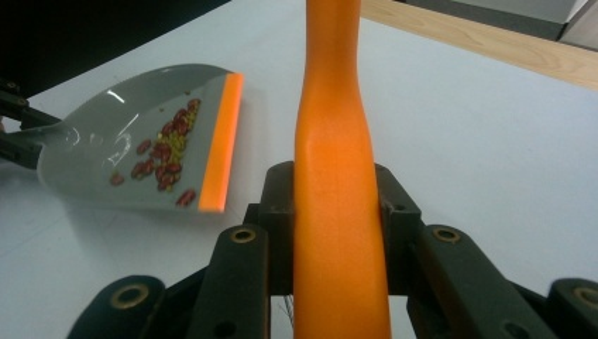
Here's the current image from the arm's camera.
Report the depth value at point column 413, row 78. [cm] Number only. 31.8
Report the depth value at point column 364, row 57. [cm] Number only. 35.4
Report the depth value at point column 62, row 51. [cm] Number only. 42.6
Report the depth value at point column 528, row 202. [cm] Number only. 21.2
